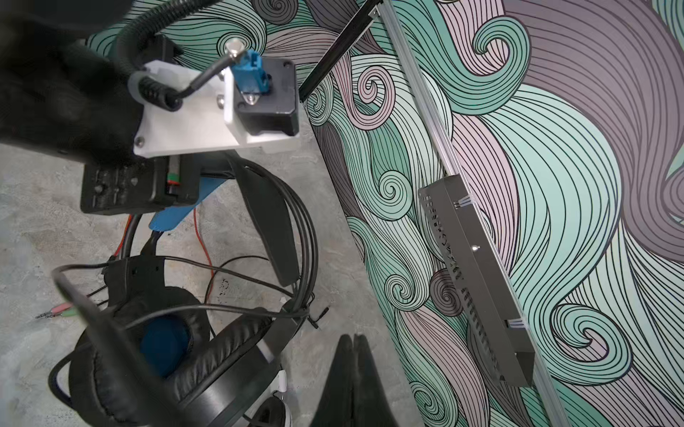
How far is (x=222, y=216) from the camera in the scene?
54.6cm

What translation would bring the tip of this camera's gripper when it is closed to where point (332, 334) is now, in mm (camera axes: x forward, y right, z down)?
(547, -49, 260)

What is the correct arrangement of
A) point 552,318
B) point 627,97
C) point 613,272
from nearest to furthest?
point 627,97 < point 613,272 < point 552,318

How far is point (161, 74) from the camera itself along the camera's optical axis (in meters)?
0.122

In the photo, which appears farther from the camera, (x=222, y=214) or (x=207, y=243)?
(x=222, y=214)

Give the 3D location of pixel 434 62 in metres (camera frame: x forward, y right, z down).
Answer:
(0.601, 0.205, -0.347)

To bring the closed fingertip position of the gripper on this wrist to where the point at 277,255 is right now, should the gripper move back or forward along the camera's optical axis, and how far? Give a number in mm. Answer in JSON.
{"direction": "forward", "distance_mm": 108}

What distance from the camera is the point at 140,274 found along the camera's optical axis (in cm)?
22.2

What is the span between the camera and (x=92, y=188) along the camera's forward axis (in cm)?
15.0

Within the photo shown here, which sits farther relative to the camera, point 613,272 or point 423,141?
point 423,141

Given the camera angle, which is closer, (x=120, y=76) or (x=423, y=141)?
(x=120, y=76)

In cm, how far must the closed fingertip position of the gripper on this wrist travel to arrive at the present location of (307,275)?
11.6

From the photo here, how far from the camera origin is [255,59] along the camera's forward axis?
10.9 cm

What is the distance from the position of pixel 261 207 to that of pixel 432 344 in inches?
28.39

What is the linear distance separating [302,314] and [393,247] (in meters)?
0.591

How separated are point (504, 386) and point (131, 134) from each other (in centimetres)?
84.2

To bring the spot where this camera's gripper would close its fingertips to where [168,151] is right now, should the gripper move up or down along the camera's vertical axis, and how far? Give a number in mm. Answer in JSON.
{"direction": "up", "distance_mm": 81}

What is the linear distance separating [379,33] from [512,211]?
0.565 m

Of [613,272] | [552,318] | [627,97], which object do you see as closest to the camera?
[627,97]

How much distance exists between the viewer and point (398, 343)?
80.3cm

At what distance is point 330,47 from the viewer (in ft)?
2.478

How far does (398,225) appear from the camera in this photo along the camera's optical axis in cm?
74.3

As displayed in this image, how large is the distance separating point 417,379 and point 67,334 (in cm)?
83.0

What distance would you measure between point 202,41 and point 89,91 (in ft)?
2.012

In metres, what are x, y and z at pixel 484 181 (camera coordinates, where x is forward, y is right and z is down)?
(0.573, 0.315, -0.063)

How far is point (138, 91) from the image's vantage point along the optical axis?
11.2 cm

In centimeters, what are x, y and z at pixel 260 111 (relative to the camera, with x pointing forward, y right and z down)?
(11.9, -4.5, -4.6)
